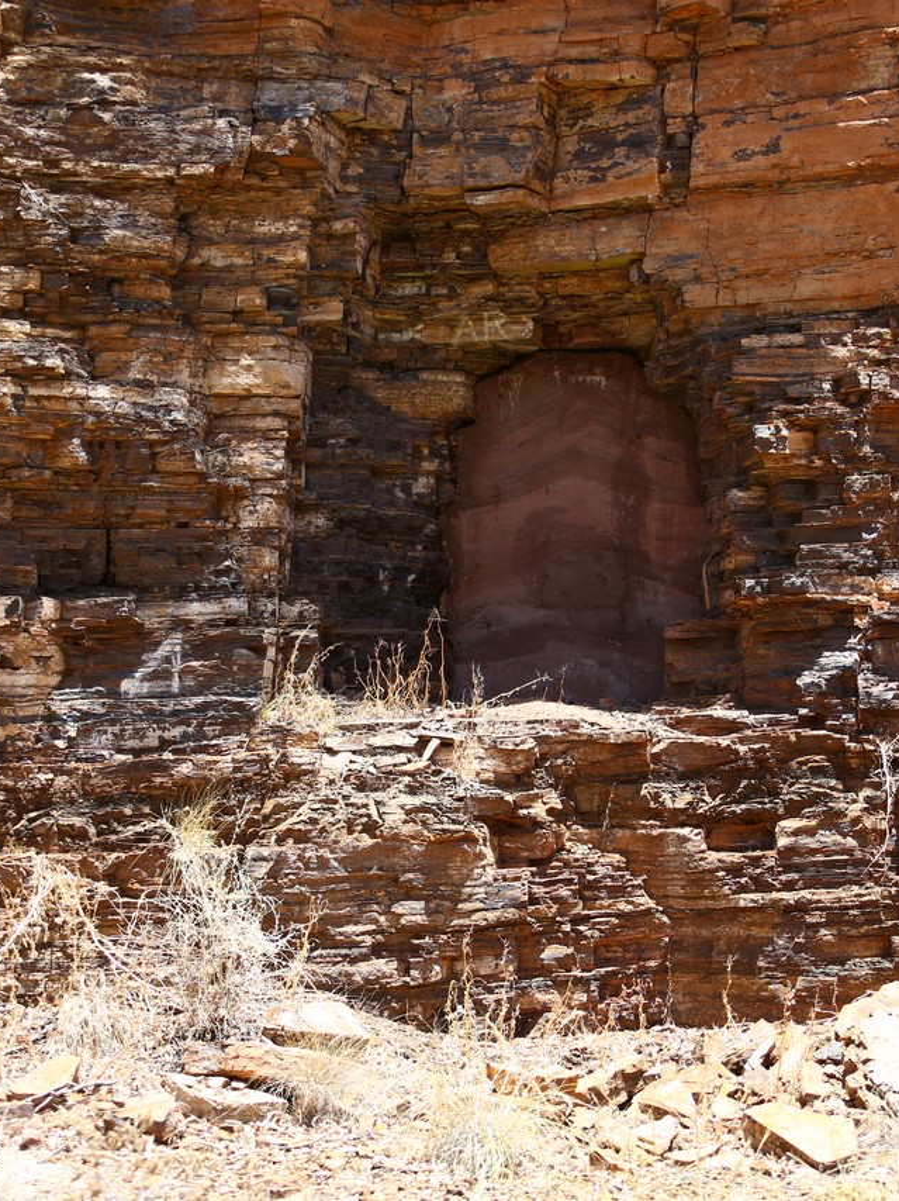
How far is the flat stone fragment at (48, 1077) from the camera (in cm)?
625.4
